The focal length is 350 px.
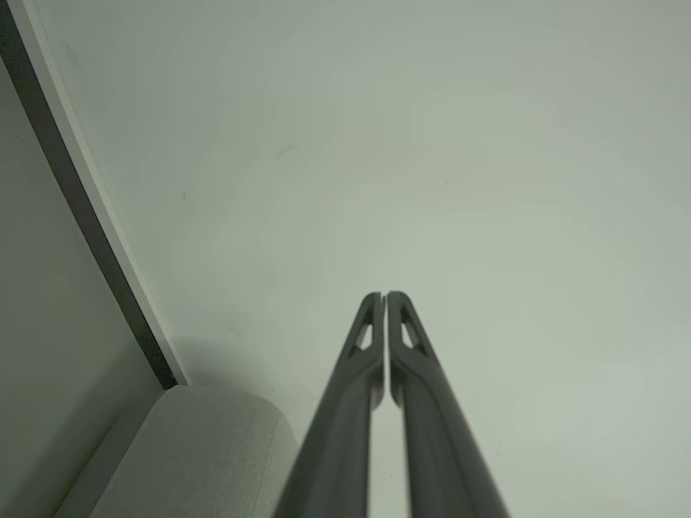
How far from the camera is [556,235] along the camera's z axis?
22.63 inches

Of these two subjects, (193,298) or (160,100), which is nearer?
(160,100)

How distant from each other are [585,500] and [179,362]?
1.328m

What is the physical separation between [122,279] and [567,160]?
0.803 m

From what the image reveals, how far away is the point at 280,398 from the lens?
2.809 feet

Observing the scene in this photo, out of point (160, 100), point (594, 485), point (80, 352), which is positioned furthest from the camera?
point (594, 485)

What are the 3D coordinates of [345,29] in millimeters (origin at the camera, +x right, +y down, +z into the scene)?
(0, -291, 453)

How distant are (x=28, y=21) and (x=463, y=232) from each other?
0.672 meters

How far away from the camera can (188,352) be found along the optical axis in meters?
0.799

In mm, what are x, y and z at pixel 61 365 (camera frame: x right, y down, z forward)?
(-469, 177, 597)

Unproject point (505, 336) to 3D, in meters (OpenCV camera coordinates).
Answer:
(0.333, 0.161, 0.702)

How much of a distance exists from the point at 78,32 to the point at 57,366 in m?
0.500

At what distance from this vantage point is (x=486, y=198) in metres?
0.554

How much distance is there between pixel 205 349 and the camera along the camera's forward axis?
0.790 m

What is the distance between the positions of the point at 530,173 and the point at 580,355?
44.9cm

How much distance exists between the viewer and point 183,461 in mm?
559

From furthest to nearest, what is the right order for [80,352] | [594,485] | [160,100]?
[594,485]
[80,352]
[160,100]

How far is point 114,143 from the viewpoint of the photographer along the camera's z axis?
560 millimetres

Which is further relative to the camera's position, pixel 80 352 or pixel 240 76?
pixel 80 352

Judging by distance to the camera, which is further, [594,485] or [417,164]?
[594,485]

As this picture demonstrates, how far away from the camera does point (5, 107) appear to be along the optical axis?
0.508 m

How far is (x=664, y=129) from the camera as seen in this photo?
47.1cm

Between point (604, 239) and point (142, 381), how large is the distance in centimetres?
96.8
